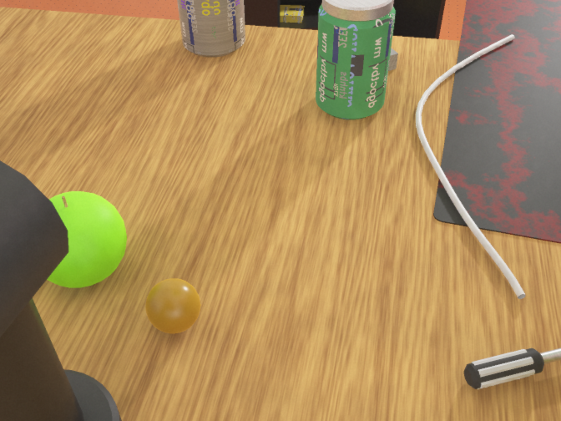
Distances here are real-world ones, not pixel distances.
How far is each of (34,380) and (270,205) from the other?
12.48 inches

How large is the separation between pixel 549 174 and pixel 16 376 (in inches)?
20.60

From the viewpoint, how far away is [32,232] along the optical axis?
11.33 inches

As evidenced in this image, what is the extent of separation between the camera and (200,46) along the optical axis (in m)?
0.795

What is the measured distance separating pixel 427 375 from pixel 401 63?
0.442m

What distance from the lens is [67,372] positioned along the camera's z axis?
0.435 meters

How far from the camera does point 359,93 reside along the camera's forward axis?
67.8 centimetres

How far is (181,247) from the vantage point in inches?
22.37

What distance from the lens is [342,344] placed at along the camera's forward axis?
0.493 m

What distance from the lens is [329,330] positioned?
50.2 cm

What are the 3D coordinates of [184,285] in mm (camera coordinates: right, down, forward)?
(-74, 58, 486)

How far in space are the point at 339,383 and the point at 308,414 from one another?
0.034 meters

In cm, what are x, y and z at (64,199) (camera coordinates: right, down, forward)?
(-17.0, -0.9, 49.2)

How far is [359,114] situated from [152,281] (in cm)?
30.1

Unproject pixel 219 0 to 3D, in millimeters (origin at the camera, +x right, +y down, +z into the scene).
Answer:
(-73, -251, 755)

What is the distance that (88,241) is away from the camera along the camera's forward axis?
0.489m

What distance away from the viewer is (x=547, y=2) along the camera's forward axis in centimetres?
90.3
